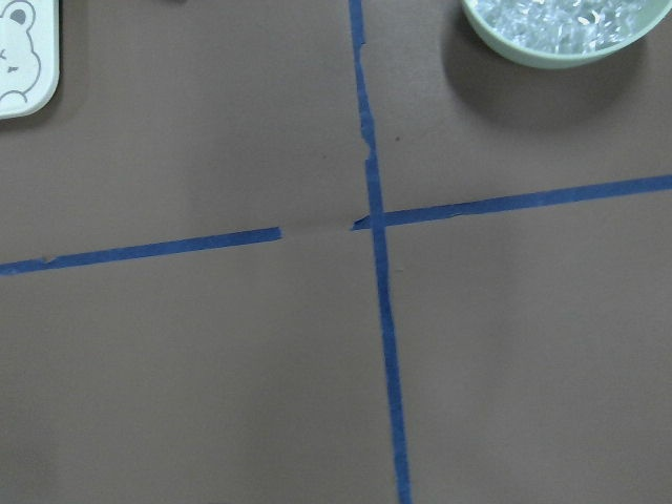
1. Please tell me the depth of the spot at pixel (563,97) as seen from the camera. Measure in millimeters. Number only.
339
2. What's the camera depth reading for the spot at pixel (607,89) in millimeters? Number only.
335
3. 200 mm: is the spot at pixel (351,489) farther than that from the camera?
yes
4. Range to the spot at pixel (205,419) in millimeters? Number only.
361
5. what's the real distance the spot at pixel (607,89) to the spot at pixel (623,96)
Measure in millimeters. Number only.
11
6. Can you estimate how far the spot at pixel (563,97) is from the spot at pixel (209,402) in millimeters? Number only.
337
